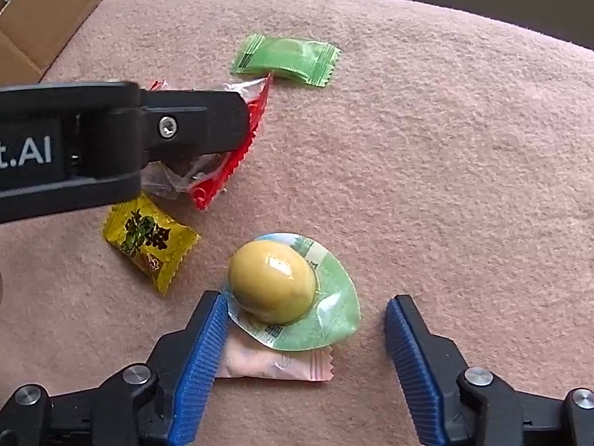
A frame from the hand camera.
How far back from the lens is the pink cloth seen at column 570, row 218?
12.0 centimeters.
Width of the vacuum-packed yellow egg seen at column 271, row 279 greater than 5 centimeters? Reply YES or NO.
NO.
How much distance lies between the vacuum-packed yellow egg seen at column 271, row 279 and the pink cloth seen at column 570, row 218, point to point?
11.4 centimeters.
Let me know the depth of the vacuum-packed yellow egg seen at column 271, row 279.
11.6 centimeters.
